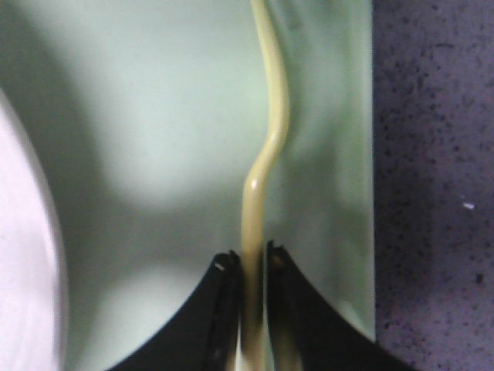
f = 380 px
wrist-cam TCP alignment to the light green tray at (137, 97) ... left by 39 millimetres and up by 51 millimetres
remaining stroke from the jaw tips to the light green tray ... 29 millimetres
